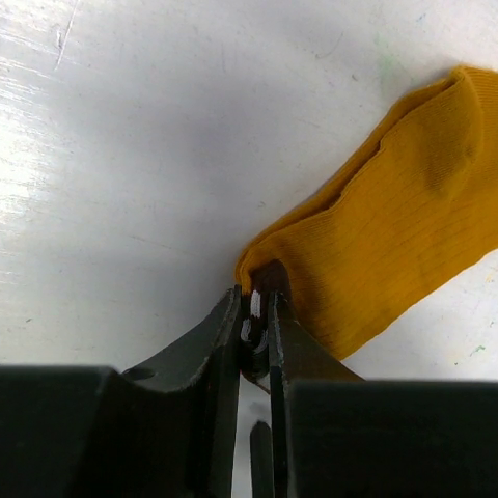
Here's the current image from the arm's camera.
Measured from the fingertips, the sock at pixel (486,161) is 4.5 inches away.
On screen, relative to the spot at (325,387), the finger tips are higher.
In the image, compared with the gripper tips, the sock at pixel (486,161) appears higher.
